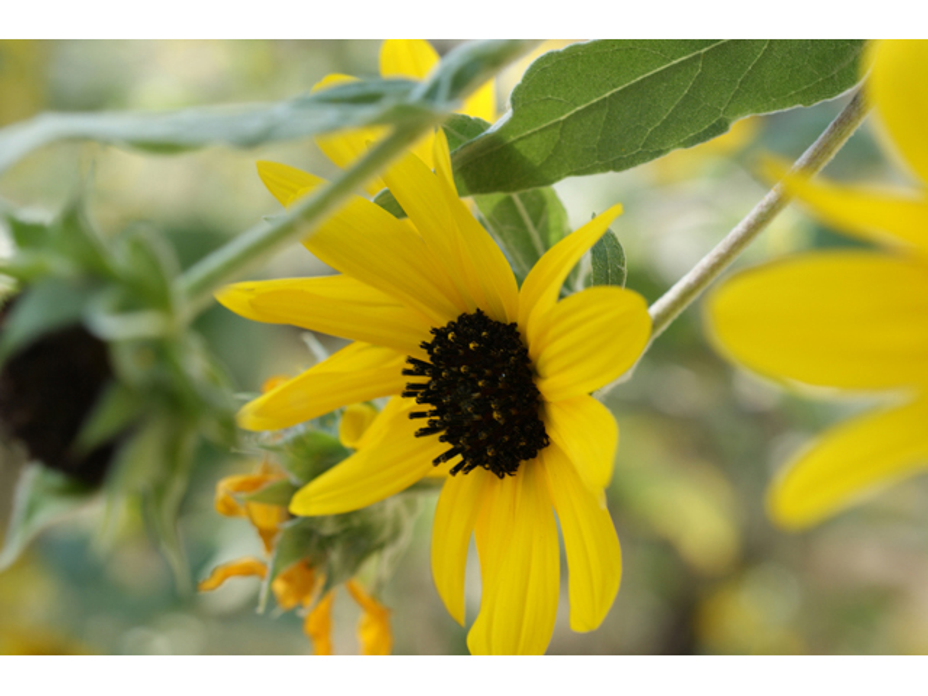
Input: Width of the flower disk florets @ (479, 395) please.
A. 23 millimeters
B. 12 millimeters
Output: A.
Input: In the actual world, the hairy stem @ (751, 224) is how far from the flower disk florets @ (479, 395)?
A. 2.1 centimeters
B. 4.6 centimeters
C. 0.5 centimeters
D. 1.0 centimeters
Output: B.
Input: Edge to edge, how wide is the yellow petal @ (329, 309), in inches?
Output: 0.3 inches.
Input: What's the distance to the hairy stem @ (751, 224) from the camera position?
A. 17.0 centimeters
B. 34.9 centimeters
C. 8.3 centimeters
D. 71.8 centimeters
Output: A.
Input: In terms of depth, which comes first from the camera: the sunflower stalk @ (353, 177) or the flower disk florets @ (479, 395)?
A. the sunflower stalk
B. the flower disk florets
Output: A.
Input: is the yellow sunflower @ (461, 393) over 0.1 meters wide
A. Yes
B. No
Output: B.
